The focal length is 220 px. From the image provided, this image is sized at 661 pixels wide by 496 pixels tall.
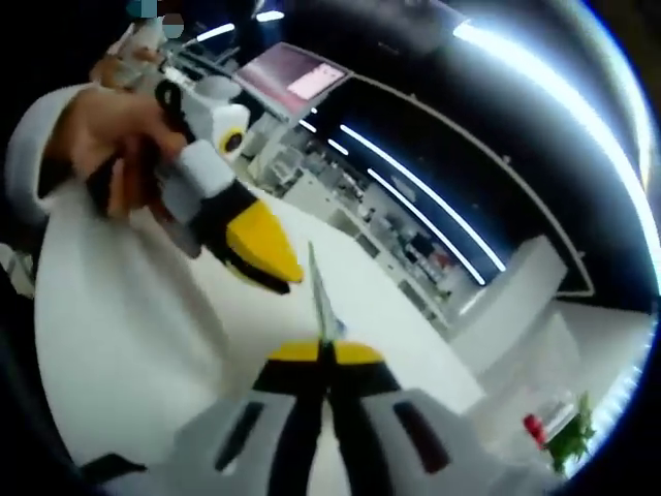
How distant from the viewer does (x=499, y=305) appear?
6.391 ft

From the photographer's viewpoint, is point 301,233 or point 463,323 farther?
point 463,323

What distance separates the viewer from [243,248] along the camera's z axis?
0.102 meters

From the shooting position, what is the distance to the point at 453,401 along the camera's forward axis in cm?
34.5

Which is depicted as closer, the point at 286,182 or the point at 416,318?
the point at 416,318

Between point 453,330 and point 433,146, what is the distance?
9.797 feet

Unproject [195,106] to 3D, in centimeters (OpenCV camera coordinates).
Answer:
(-9.5, -9.9, 11.0)

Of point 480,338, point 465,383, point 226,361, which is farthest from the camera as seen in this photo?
point 480,338

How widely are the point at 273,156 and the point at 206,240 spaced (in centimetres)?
363.0

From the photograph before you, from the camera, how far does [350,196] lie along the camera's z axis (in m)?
4.816

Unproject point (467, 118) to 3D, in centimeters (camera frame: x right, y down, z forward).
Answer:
(176.6, -161.1, 197.5)

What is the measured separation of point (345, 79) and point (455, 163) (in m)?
3.408

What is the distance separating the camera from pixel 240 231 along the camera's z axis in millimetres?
100

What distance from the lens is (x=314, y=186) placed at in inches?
112.86

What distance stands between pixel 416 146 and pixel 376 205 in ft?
5.665

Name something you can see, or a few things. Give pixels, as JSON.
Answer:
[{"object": "green plant", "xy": [569, 434]}, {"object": "thin sheet", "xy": [317, 295]}]

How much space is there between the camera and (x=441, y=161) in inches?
130.11

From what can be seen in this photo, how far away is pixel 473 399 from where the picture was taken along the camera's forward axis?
47.0cm
